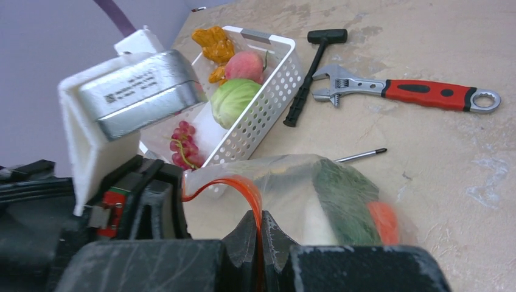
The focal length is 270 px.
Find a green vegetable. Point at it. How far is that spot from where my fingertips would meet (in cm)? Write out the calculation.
Where the fingertips would meet: at (258, 214), depth ≈ 14.6 cm
Green vegetable: at (233, 95), depth ≈ 42.1 cm
Forward = object depth − fingertip depth = 42.1 − 14.6 = 27.5 cm
Right of the fingertips ≈ -4.3 cm
Down from the fingertips ≈ -12.1 cm
Total distance = √(forward² + right² + down²) = √(27.5² + (-4.3)² + (-12.1)²) = 30.4 cm
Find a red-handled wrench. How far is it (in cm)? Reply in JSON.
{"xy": [429, 93], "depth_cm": 35.0}
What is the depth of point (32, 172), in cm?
13.4
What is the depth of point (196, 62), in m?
0.531
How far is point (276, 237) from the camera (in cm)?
9.6
